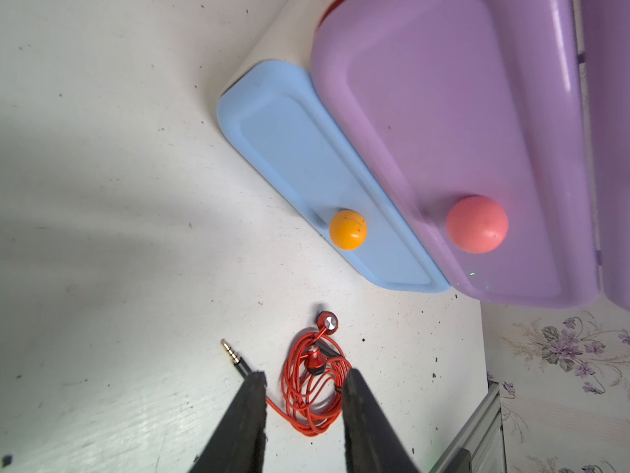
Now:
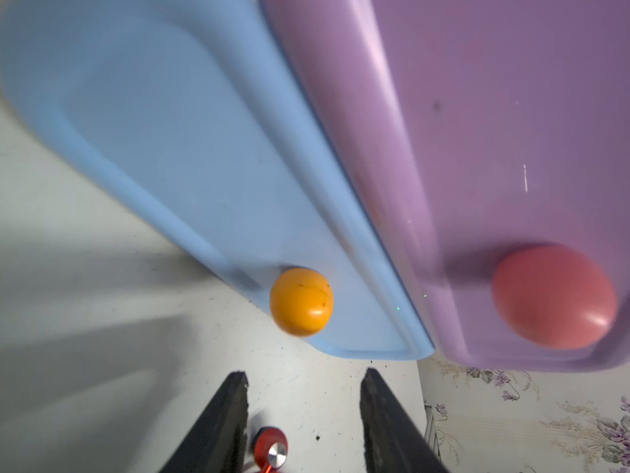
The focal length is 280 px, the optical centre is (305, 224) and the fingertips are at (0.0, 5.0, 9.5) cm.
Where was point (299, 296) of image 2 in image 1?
[345, 225]
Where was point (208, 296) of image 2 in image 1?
[295, 226]
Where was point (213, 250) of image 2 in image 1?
[300, 199]
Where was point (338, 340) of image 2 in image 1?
[381, 271]
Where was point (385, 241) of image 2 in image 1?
[387, 193]
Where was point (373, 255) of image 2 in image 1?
[383, 202]
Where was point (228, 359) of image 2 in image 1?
[304, 267]
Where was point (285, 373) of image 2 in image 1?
[341, 288]
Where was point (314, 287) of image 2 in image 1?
[353, 220]
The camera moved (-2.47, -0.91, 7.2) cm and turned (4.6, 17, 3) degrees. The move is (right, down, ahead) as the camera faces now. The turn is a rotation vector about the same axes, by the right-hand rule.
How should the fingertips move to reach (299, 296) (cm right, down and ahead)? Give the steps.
In image 1: (345, 225)
Lens distortion: small, but non-square pixels can throw off triangulation
Estimated depth ~ 9.6 cm
Right of the camera ~ -0.2 cm
Down from the camera ~ 2.3 cm
From the fingertips = (right, down, depth) - fingertips = (-0.2, 2.3, 9.6) - (0.0, 5.0, 9.5) = (-0.2, -2.7, 0.1) cm
Would the fingertips close on that exact spot? no
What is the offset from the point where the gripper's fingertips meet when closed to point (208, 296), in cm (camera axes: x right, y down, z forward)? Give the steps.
In image 1: (295, 226)
Lens distortion: small, but non-square pixels can throw off triangulation
Estimated depth ~ 11.8 cm
Right of the camera = (x - centre x) * depth / focal length = (208 - 305) * 11.8 / 280 = -4.1 cm
Down from the camera = (y - centre y) * depth / focal length = (296 - 224) * 11.8 / 280 = 3.0 cm
From the fingertips = (right, down, depth) - fingertips = (-4.1, 3.0, 11.8) - (0.0, 5.0, 9.5) = (-4.1, -2.0, 2.3) cm
Would the fingertips close on that exact spot? no
